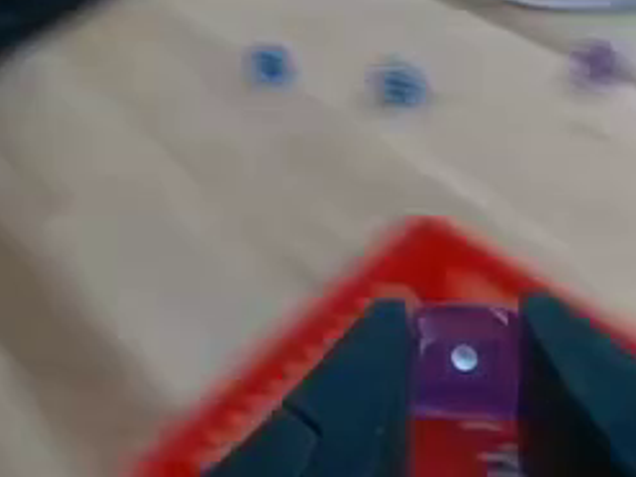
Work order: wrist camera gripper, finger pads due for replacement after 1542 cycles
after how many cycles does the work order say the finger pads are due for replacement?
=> 1542 cycles
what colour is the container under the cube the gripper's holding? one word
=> Red
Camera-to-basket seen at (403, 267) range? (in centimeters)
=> Roughly 24.8 cm.
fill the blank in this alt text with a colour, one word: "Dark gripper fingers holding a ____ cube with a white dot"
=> Purple
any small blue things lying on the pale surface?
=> Yes, there are two small blue things on it.
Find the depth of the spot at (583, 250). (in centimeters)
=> Maybe 29.2 cm.
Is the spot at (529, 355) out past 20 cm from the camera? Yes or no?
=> no
